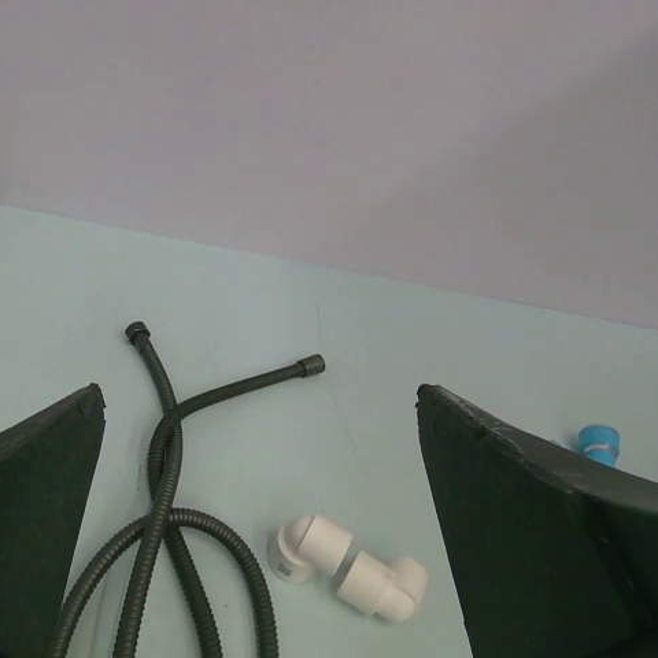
### How far must the arm move sideways so the gripper is aligned with the white elbow fitting at pixel (310, 544) in cm? Digits only. Positive means left.
-3.4

### How much approach distance remains between the fingertips and the white elbow fitting at pixel (310, 544) in cm? Digits only.
4.3

